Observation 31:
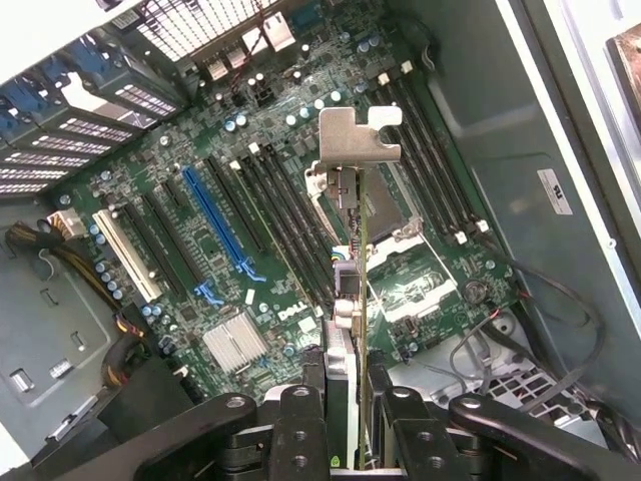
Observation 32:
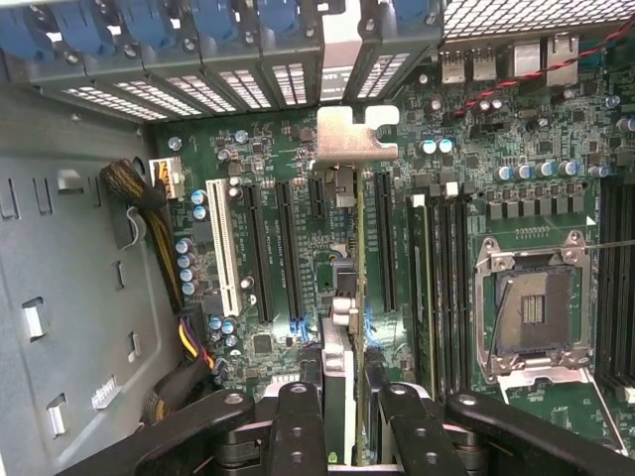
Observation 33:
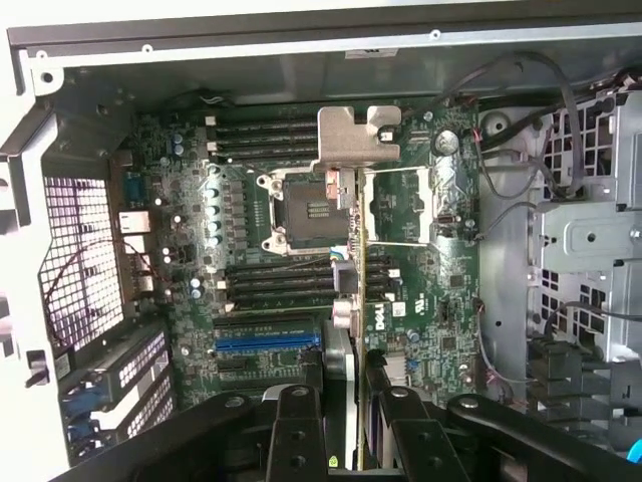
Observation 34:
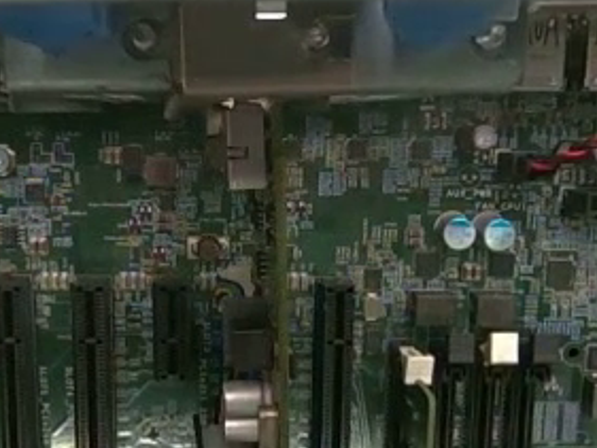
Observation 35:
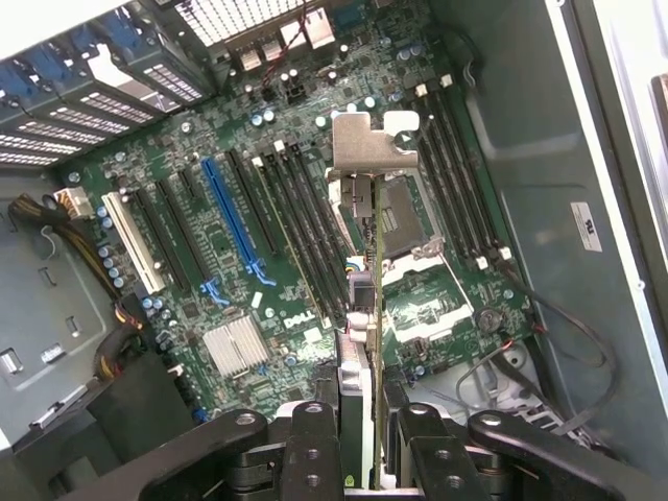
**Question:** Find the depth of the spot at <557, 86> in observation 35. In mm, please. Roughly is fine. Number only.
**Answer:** 204

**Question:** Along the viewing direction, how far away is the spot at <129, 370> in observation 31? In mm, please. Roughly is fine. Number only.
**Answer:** 297

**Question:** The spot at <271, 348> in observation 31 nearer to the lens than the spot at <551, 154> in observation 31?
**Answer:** No.

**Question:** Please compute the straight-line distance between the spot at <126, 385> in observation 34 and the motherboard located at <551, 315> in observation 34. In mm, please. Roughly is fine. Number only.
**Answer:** 110

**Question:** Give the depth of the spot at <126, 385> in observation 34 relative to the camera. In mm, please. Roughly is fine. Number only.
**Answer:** 212

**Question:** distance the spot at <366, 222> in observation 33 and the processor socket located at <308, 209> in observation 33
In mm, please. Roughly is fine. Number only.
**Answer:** 51

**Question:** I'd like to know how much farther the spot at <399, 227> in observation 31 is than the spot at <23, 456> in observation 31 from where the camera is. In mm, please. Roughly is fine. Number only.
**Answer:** 126

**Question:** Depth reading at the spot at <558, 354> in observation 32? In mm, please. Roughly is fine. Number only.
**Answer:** 262

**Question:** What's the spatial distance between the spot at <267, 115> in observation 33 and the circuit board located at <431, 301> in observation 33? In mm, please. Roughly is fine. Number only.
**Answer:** 219

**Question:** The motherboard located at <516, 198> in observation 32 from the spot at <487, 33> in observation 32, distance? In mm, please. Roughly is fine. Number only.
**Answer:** 101

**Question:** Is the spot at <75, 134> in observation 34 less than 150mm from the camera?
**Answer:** No.

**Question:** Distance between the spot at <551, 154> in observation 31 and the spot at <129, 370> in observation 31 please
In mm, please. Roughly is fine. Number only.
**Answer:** 319

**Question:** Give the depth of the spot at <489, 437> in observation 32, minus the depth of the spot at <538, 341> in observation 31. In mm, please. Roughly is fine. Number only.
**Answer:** -285

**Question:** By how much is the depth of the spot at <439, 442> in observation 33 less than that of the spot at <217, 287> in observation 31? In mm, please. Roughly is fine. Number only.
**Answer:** 266

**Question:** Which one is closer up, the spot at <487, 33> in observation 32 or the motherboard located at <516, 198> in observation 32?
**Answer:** spot at <487, 33> in observation 32

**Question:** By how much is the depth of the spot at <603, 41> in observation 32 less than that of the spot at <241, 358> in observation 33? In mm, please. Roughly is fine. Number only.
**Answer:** 142

